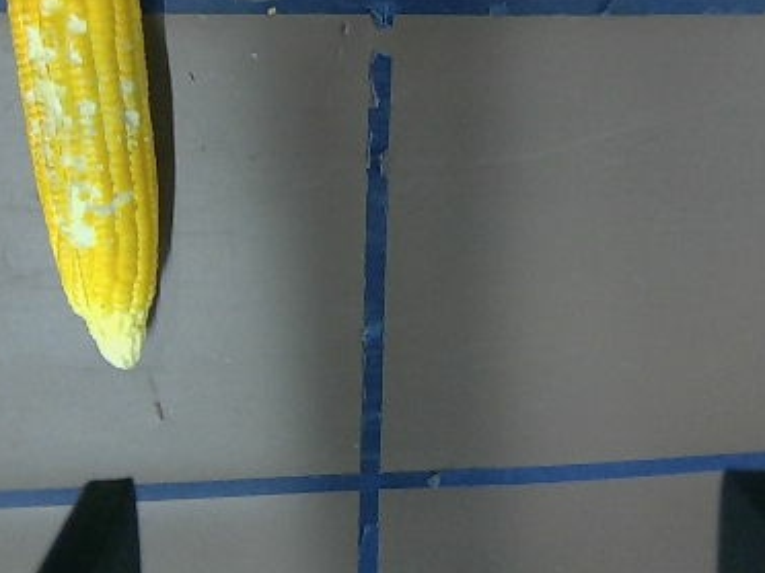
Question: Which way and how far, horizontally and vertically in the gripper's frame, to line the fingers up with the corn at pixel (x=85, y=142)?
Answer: 11.6 centimetres left / 3.8 centimetres up

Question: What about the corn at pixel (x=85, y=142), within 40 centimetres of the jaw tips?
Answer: yes

